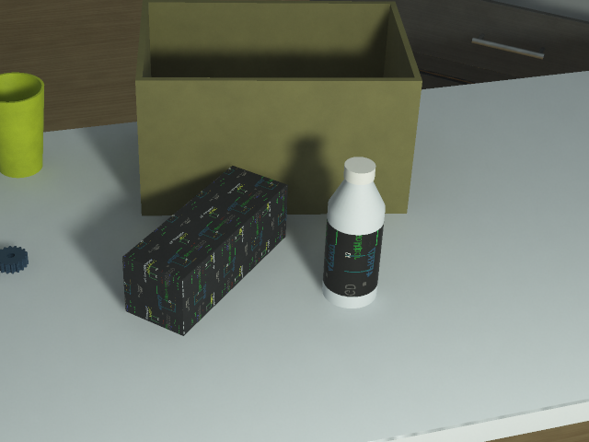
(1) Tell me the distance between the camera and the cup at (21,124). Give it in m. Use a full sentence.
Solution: From the lens, the cup at (21,124) is about 1.274 m away.
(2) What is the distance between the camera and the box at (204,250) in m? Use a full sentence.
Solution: From the lens, the box at (204,250) is about 1.104 m away.
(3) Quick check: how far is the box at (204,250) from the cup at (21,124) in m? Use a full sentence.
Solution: From the box at (204,250) to the cup at (21,124) it is 0.309 m.
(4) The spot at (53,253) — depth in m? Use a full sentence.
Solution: Seen from the camera, the spot at (53,253) lies at a depth of 1.204 m.
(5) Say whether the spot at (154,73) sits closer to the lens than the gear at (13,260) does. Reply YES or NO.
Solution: NO.
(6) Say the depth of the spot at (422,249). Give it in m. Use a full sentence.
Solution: From the lens, the spot at (422,249) is about 1.237 m away.
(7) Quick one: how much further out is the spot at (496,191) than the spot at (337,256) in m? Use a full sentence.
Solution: With the spot at (337,256) set to zero depth, the spot at (496,191) sits at 0.218 m.
